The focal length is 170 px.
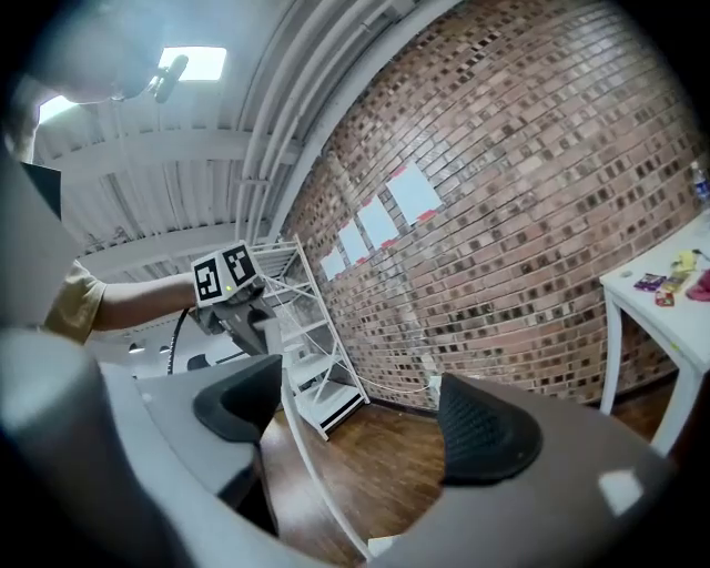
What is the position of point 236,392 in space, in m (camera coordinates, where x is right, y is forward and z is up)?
(-0.044, 0.048, -0.043)

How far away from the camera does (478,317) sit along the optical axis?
0.72 m

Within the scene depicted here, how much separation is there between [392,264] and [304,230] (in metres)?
1.10

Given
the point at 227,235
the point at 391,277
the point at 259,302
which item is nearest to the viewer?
the point at 259,302

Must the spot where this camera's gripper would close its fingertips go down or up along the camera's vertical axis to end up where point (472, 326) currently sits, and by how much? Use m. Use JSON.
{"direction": "down", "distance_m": 0.199}

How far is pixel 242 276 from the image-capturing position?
0.22 metres

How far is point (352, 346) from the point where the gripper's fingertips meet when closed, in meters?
1.56

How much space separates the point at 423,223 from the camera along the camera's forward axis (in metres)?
0.83

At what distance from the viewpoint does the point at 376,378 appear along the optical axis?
1.40 m

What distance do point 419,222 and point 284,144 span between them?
52.48 inches

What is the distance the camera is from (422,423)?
1.00m

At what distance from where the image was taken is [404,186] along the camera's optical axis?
2.767 ft

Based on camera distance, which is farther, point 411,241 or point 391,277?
point 391,277

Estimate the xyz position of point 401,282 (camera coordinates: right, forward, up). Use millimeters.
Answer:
(280, 1010, -26)

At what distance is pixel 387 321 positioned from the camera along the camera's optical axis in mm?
1158

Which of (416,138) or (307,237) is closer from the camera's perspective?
(416,138)

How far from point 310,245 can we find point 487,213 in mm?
1502

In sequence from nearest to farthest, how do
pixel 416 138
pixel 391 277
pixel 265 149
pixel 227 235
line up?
pixel 416 138
pixel 391 277
pixel 265 149
pixel 227 235

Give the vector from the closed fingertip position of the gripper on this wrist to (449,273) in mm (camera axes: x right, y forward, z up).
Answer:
(486, 680, 76)

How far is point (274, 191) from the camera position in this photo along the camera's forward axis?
2.06 meters

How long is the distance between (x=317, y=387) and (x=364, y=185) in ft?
7.70

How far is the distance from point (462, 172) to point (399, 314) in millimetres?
874

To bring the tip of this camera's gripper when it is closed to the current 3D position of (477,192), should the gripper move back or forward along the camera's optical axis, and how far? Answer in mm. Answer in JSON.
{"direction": "forward", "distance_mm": 495}

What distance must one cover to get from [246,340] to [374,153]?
1152 mm

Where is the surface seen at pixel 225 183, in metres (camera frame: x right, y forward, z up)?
(-1.613, 1.622, 1.177)

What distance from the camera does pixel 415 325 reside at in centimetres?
100.1

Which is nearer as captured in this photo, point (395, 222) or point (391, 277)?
point (395, 222)
